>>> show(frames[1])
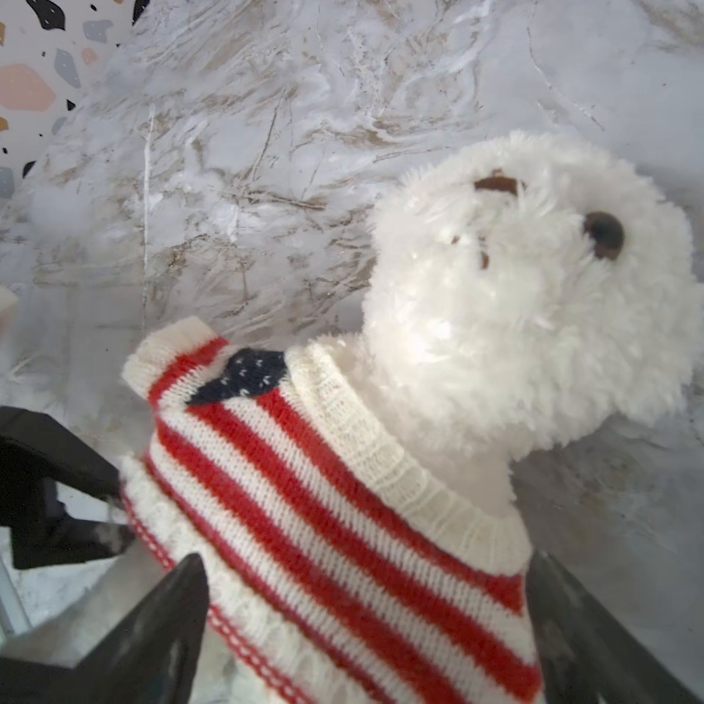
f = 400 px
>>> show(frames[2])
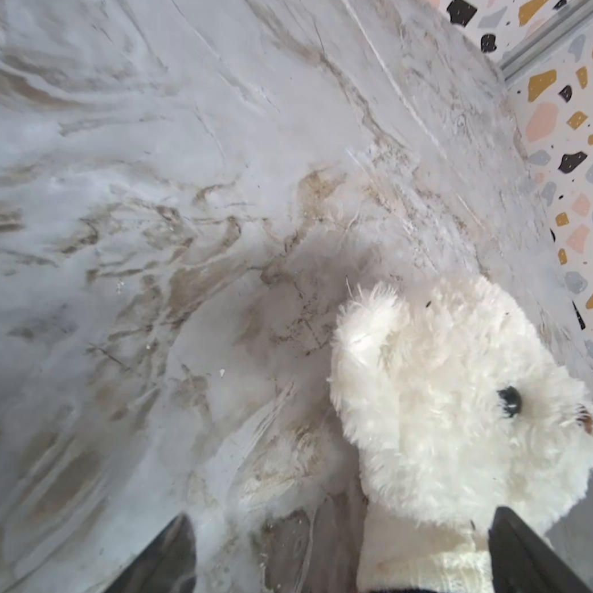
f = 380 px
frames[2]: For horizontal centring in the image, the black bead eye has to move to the left.
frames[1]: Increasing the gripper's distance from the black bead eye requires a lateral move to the left.
